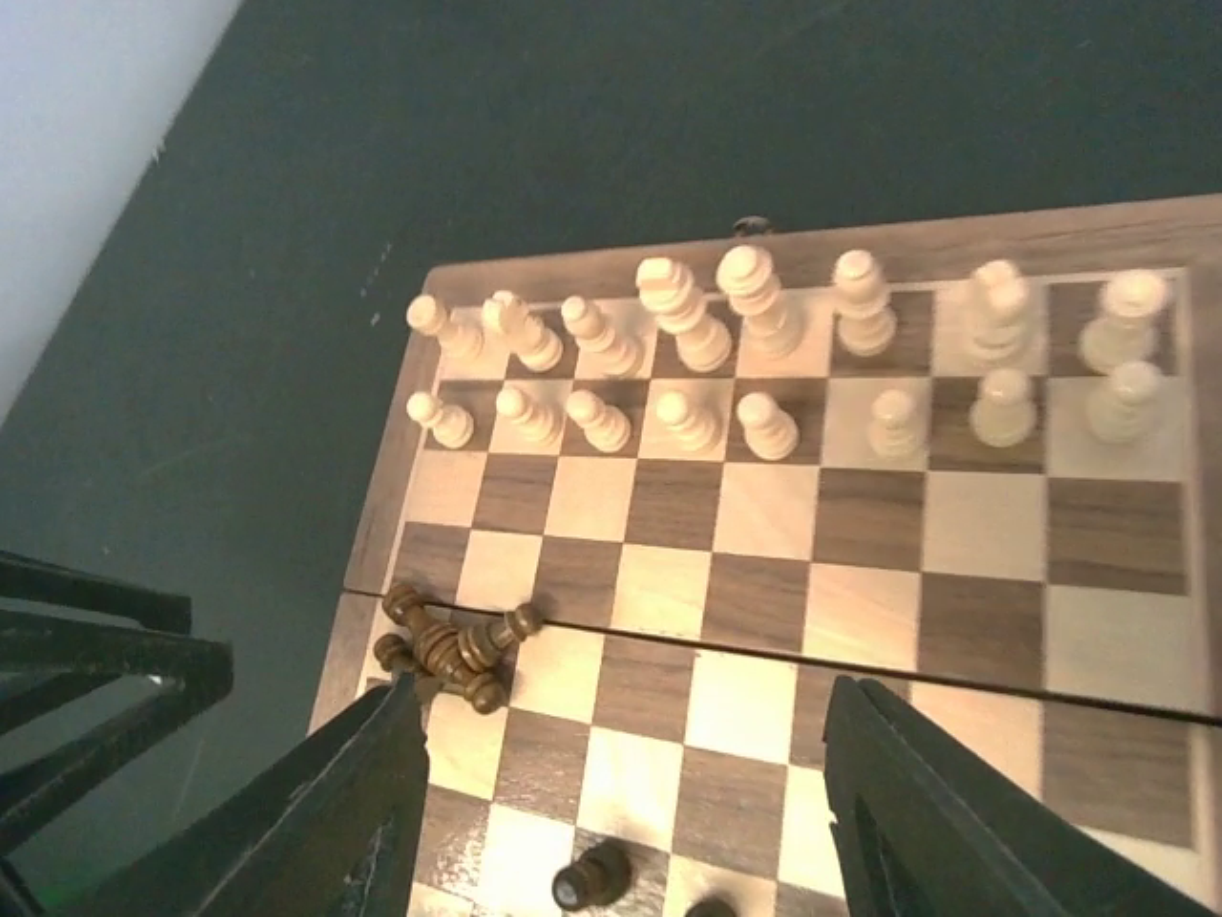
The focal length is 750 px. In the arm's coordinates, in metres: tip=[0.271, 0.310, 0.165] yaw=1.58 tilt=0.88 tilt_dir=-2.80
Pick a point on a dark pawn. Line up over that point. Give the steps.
Dark pawn: pixel (600, 877)
Going straight down, the gripper lands at: (798, 735)
Error right in the picture ~ -0.054 m
Error up in the picture ~ -0.037 m
Picture right, in the arm's axes = (cos(yaw), sin(yaw)) = (cos(1.58), sin(1.58)) = (-0.009, 1.000)
Picture up, in the arm's axes = (-sin(yaw), cos(yaw)) = (-1.000, -0.009)
Move = error right * picture right + error up * picture up = -0.054 * (-0.009, 1.000) + (-0.037) * (-1.000, -0.009) = (0.037, -0.054) m
New position = tip + move = (0.271, 0.310) + (0.037, -0.054) = (0.308, 0.256) m
Distance to move = sqrt(0.037**2 + (-0.054)**2) = 0.065 m
Lined up to begin with (within 0.02 m)? 0.065 >= 0.02, so no
